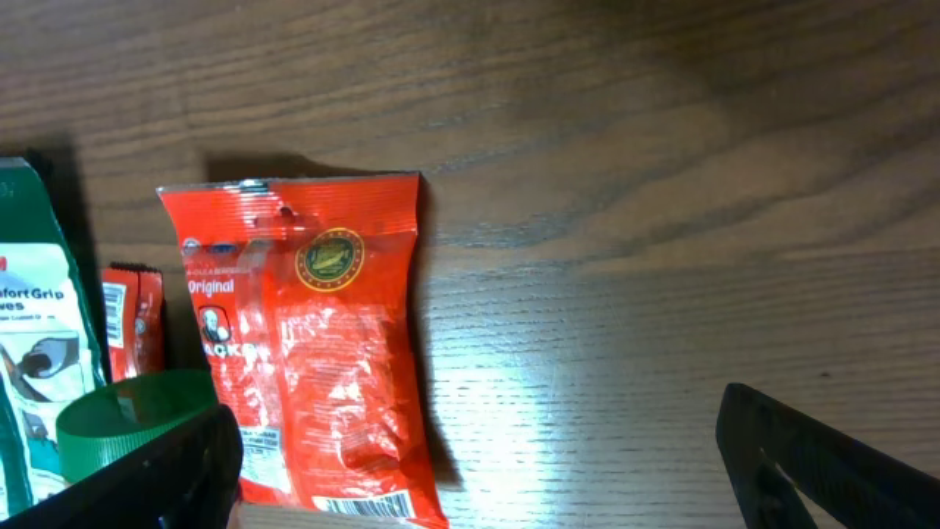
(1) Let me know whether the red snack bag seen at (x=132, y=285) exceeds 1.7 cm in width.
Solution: yep
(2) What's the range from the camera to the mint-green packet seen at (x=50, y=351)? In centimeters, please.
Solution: 24.9 cm.
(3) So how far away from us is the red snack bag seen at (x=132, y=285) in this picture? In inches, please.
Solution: The depth is 9.5 in.
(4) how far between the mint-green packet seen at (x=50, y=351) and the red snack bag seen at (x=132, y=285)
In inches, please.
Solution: Around 2.4 in, point to point.
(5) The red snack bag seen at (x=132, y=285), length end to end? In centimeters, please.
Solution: My estimate is 5.7 cm.
